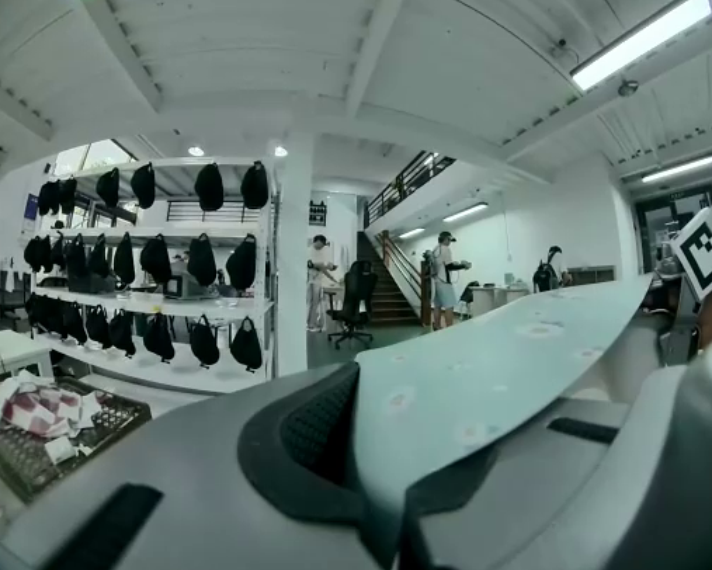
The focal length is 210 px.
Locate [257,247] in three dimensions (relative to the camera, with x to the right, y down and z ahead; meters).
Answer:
(-0.501, -0.183, 1.008)

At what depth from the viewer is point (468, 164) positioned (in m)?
2.61

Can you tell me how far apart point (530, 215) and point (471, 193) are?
1.13 m

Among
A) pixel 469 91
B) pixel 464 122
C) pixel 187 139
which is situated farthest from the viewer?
pixel 187 139

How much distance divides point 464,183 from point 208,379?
143.45 inches

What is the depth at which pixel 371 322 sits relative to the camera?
395.5 cm

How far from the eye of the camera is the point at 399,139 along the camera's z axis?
1.81 metres

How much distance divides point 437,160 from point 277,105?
3.38m

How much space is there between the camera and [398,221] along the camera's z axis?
187.98 inches

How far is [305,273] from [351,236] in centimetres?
221.2

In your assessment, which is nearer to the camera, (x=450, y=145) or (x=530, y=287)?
(x=450, y=145)

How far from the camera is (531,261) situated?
2.94 metres

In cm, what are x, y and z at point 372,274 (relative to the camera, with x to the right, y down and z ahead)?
(21.4, -13.2, 267.1)

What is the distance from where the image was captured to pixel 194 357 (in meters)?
1.22

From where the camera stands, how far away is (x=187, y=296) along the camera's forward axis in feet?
3.81

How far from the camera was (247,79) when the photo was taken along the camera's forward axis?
1.17 meters

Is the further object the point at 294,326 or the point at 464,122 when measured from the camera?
the point at 464,122

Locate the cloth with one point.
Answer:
(490,369)
